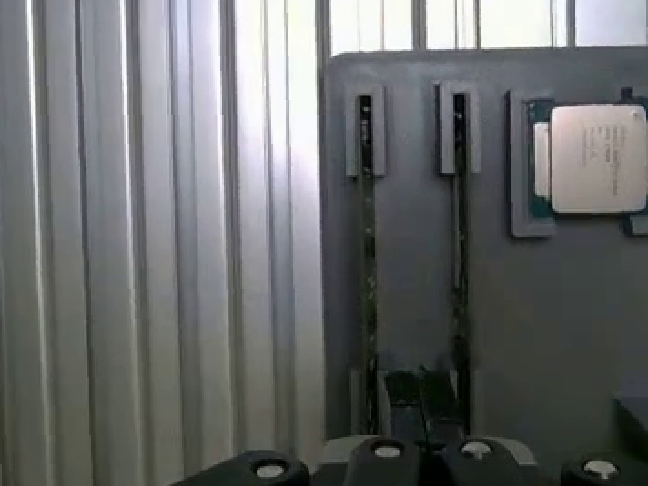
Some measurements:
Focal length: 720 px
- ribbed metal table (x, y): (x=50, y=246)
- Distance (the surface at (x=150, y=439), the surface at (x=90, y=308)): 6 centimeters
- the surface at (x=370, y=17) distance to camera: 29 centimeters
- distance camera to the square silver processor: 27 centimeters
